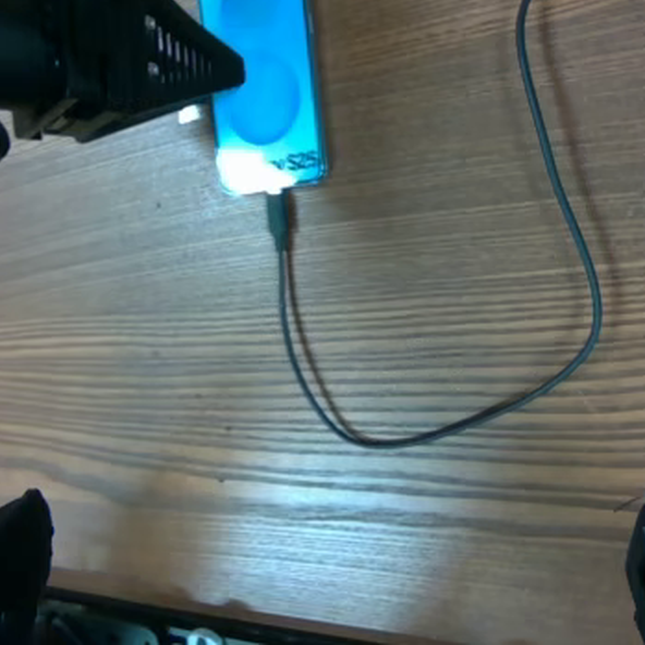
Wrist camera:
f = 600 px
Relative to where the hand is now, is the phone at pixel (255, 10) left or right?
left
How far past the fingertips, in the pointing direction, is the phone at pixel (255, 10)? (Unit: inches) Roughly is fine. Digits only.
12
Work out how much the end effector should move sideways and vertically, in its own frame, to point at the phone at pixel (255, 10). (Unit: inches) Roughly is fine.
2 to the left / 3 up
